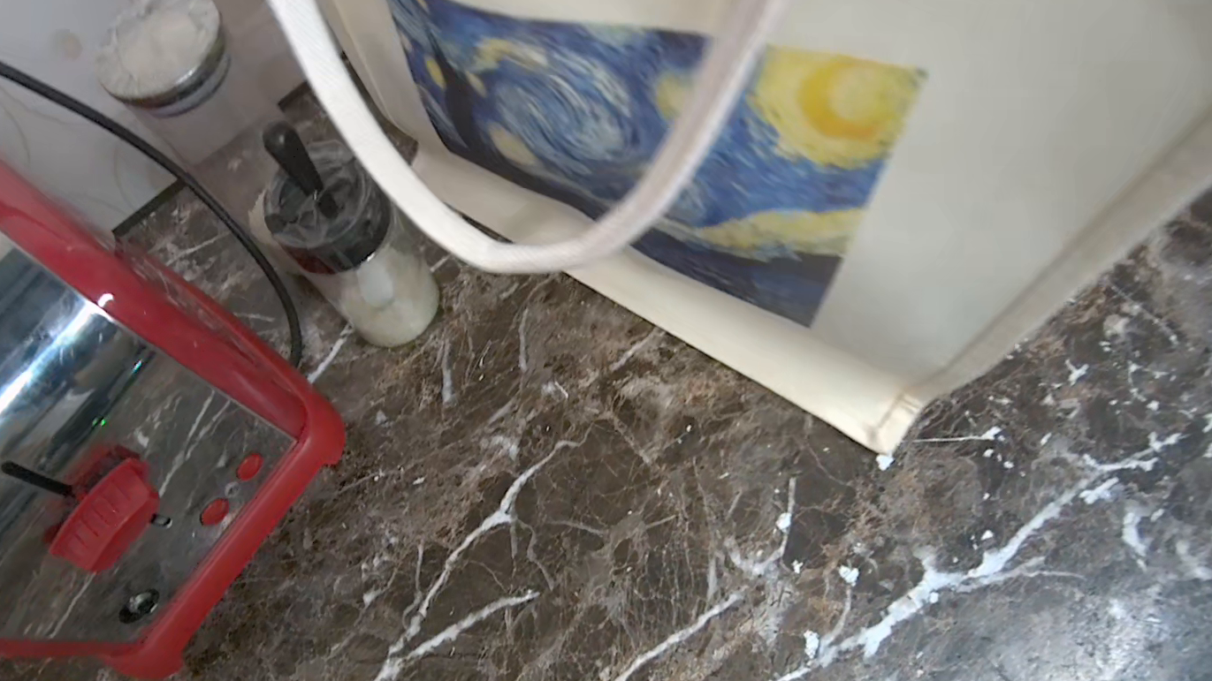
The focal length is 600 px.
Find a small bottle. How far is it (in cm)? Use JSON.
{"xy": [337, 224], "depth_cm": 30.0}
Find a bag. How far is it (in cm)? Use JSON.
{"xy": [1032, 62], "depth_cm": 15.1}
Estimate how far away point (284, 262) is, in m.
0.42
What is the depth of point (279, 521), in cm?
37.4
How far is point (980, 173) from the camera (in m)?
0.18
